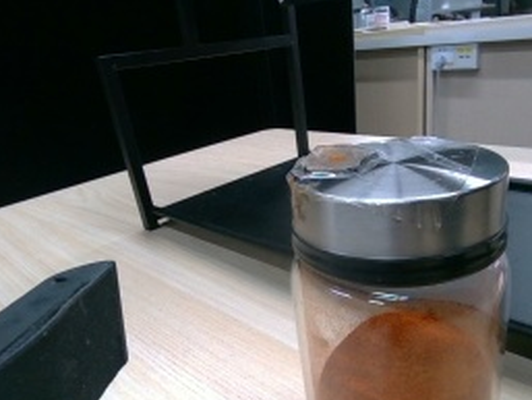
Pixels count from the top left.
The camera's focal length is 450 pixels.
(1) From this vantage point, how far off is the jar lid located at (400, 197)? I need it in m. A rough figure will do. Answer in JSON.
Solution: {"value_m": 0.11}
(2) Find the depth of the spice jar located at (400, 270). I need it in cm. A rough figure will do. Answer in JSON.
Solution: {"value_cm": 11}
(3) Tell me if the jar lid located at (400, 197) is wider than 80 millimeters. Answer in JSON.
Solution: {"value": false}
